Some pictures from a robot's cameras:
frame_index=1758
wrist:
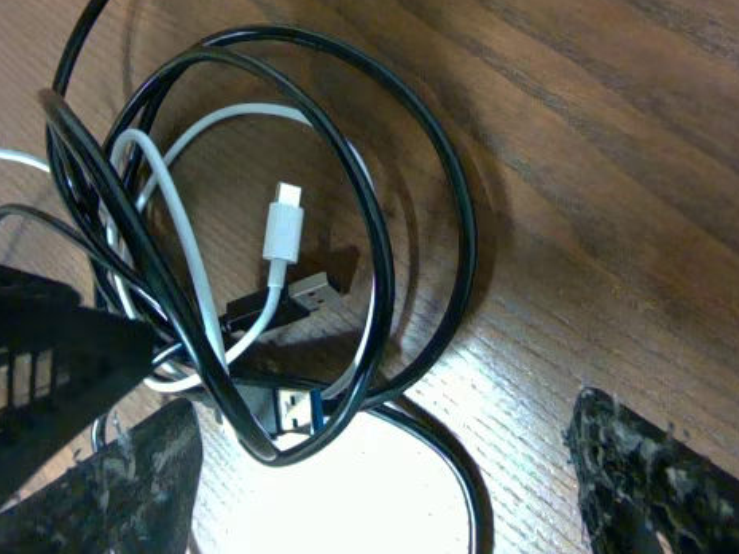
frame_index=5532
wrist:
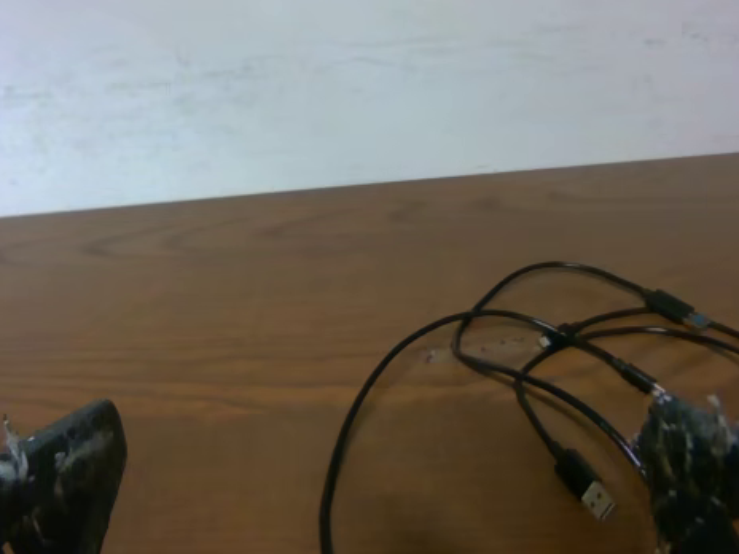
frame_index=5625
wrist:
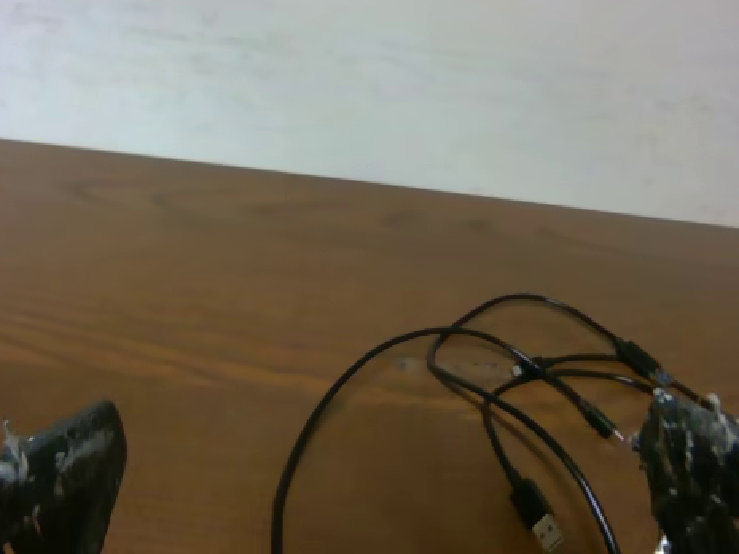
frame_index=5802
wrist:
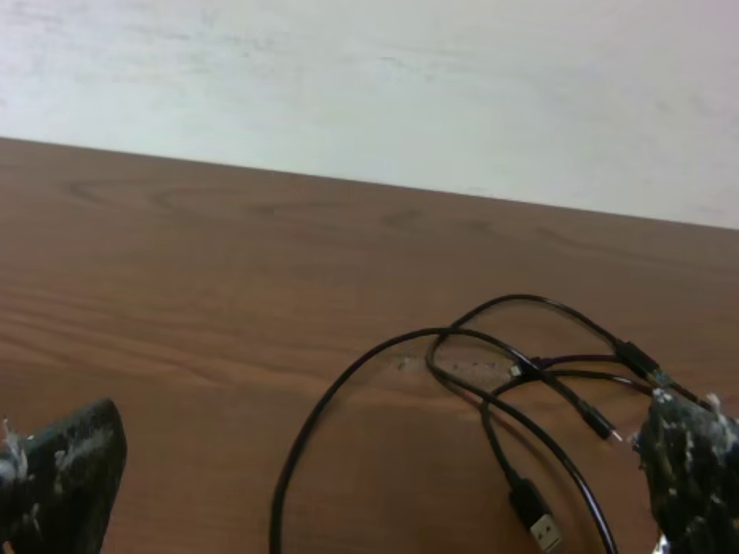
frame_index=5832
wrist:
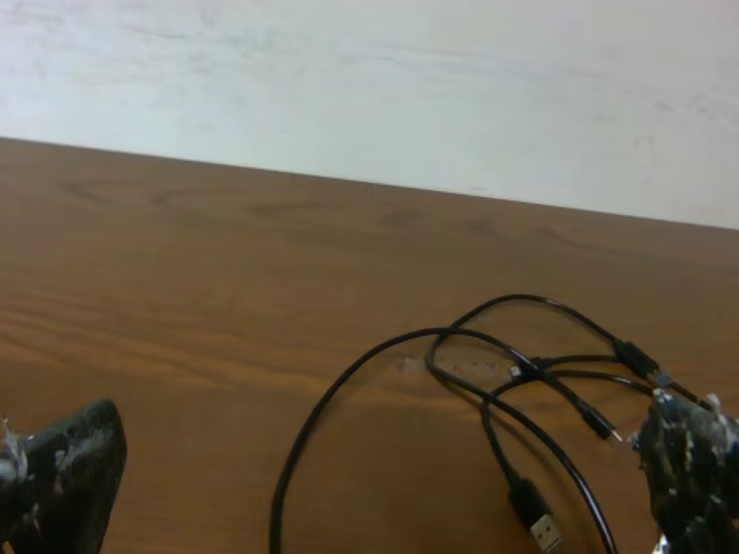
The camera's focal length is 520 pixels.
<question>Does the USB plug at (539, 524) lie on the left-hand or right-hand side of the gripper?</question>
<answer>right</answer>
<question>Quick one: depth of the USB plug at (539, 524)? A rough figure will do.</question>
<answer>25 centimetres</answer>
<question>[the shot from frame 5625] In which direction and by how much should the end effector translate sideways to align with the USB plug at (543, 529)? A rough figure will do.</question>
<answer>8 centimetres to the right</answer>
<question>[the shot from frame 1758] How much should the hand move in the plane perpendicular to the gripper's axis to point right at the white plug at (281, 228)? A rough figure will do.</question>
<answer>3 centimetres to the left, 2 centimetres up</answer>
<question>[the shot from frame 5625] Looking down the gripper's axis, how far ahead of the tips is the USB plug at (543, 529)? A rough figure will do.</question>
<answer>10 centimetres</answer>
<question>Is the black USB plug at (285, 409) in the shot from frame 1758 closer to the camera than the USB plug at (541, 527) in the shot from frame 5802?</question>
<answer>yes</answer>
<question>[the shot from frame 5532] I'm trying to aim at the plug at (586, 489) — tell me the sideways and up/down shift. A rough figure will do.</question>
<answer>10 centimetres to the right, 13 centimetres down</answer>
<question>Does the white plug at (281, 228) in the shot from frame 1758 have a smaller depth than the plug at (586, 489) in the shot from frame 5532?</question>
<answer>yes</answer>
